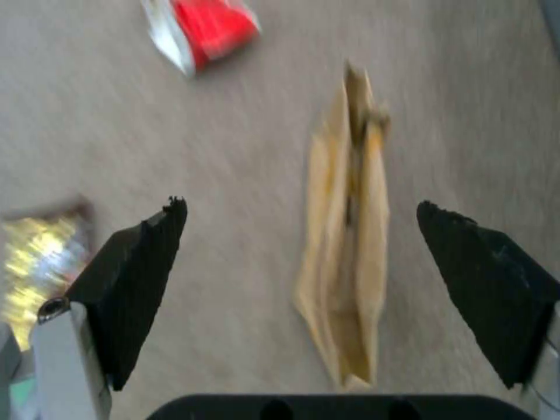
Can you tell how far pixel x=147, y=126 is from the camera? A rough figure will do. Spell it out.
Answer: Thirty-two centimetres
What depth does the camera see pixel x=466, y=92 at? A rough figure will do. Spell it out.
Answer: Thirty centimetres
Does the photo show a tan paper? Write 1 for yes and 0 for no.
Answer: 1
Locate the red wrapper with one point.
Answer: x=201, y=30
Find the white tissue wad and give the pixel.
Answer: Not found
